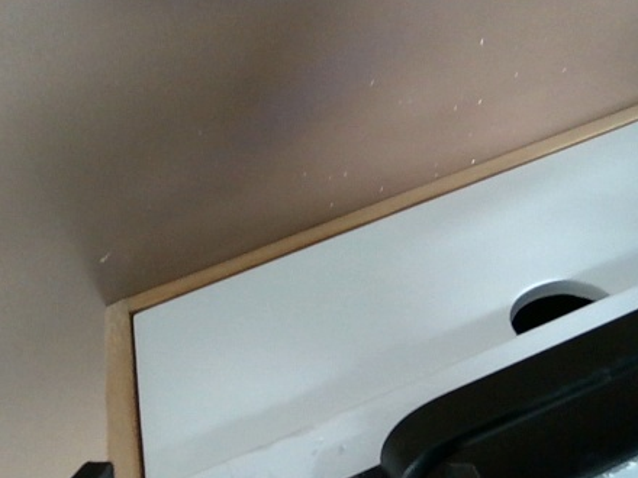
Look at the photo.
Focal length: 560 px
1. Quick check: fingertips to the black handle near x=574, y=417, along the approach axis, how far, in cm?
I'd say 0.6 cm.
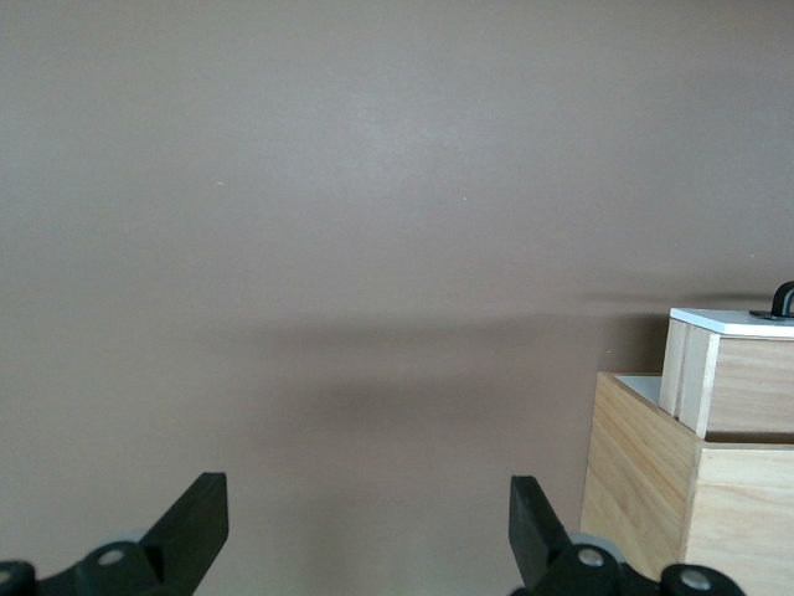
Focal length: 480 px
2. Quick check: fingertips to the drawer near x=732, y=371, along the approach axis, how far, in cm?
I'd say 26.7 cm.
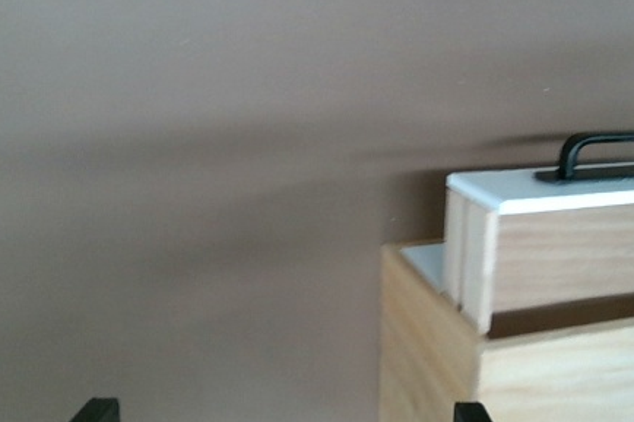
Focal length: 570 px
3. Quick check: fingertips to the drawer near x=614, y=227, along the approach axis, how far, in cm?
I'd say 31.7 cm.
